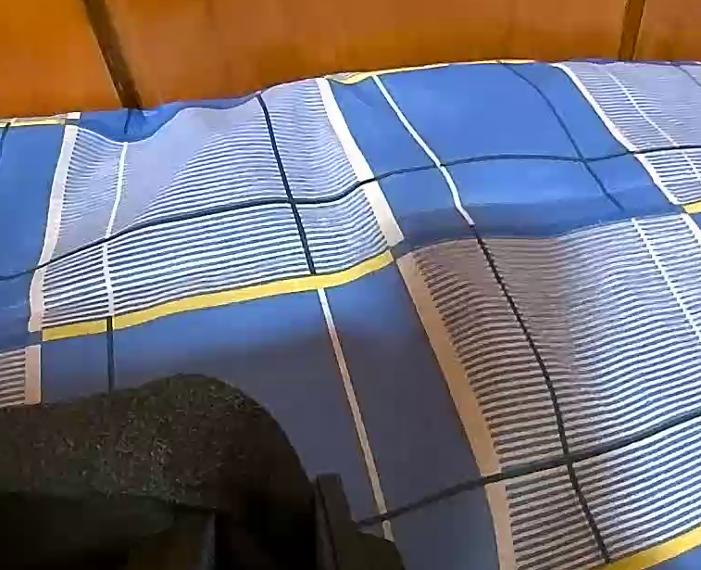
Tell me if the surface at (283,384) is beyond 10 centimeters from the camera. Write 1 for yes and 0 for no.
1

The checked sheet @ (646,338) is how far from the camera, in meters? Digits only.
0.218

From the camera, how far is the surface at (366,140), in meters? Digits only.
0.290

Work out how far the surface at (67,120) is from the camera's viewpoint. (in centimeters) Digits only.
30.1

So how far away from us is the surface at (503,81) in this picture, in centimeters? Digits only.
32.3

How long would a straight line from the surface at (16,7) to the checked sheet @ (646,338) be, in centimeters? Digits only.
35.2

